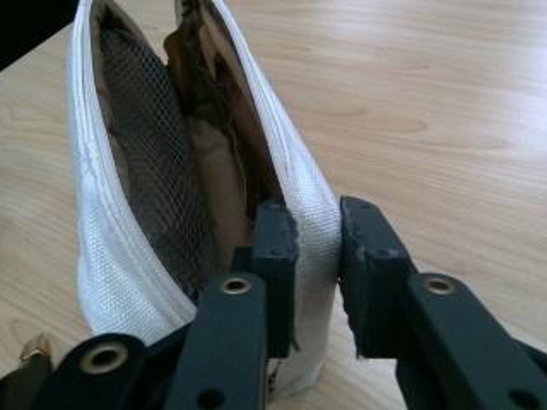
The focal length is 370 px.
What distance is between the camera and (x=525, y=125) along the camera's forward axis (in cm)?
22.4

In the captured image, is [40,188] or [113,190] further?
[40,188]

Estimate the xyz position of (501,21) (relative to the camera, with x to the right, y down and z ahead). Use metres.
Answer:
(0.185, -0.149, 0.292)

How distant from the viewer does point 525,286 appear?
0.551 feet

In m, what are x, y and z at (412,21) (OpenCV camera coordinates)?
(0.120, -0.158, 0.314)

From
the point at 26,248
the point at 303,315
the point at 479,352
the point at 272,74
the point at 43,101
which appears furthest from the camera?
the point at 43,101

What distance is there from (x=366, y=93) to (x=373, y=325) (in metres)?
0.227

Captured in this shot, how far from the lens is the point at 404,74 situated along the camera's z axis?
0.901 ft

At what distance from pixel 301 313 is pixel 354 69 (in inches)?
9.61

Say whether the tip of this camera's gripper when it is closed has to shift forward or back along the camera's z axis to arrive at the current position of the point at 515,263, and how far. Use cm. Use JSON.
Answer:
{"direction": "forward", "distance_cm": 6.3}

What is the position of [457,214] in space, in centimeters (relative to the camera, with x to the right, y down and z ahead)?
(9.9, 0.5, 19.7)

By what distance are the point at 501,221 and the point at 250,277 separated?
17.1 centimetres

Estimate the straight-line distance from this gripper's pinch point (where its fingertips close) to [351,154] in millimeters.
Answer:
136

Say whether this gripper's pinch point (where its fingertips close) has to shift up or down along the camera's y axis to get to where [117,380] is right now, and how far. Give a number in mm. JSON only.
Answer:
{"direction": "down", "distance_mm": 18}

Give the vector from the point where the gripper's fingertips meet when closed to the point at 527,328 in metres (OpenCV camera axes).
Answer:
(0.098, 0.048, 0.045)

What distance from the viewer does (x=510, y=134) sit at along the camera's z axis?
0.222 meters

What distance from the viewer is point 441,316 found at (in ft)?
0.200

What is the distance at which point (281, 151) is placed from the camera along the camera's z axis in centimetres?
9.1

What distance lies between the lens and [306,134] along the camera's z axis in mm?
256

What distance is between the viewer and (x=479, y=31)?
0.290 metres

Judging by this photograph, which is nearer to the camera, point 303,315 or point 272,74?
point 303,315

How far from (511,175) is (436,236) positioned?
61mm

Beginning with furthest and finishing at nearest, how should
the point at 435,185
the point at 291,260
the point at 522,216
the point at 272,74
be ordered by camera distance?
the point at 272,74, the point at 435,185, the point at 522,216, the point at 291,260

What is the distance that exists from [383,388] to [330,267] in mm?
95

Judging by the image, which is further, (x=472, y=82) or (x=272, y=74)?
(x=272, y=74)

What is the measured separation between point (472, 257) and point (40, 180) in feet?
0.957

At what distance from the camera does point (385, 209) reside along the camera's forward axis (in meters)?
0.208
